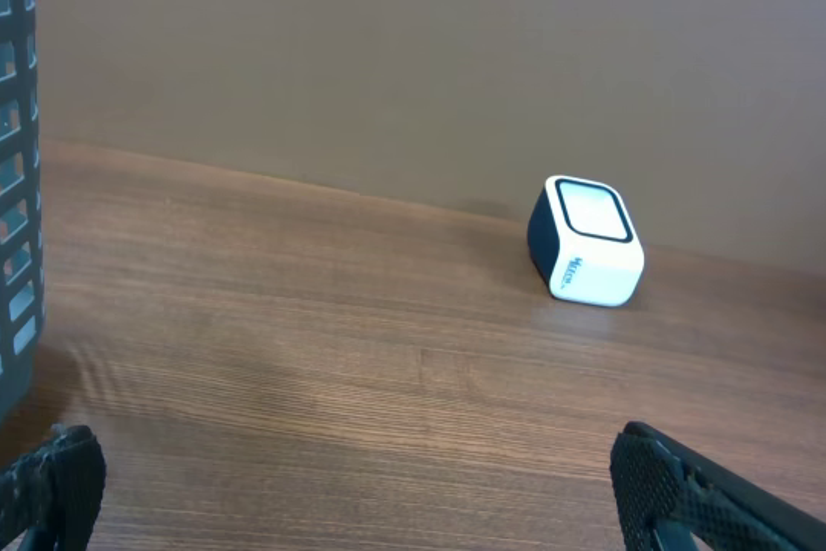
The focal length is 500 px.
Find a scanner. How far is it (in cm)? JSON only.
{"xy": [586, 242], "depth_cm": 47.4}
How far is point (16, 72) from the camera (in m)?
0.207
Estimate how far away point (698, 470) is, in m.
0.073
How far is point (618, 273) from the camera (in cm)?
47.7
